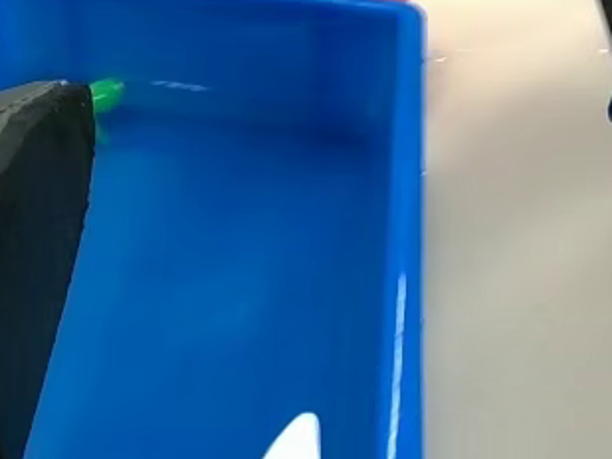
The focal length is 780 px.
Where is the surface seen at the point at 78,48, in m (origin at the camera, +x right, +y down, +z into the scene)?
(-0.103, -0.082, 0.343)

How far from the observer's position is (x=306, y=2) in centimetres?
31.5

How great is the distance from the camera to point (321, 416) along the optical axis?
252 mm

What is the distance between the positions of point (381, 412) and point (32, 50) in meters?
0.245

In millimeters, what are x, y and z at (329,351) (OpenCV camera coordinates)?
(8, 41, 270)

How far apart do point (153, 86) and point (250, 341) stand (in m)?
0.141

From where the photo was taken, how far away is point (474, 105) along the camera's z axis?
406 mm

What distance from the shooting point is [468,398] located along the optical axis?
27.3 cm

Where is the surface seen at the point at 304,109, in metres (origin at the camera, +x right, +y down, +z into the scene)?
(-0.001, -0.054, 0.347)

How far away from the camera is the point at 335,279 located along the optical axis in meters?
0.296

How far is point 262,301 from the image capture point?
283 mm

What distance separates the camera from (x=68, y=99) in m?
0.085

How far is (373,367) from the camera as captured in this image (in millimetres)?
202

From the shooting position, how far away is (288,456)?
0.789ft
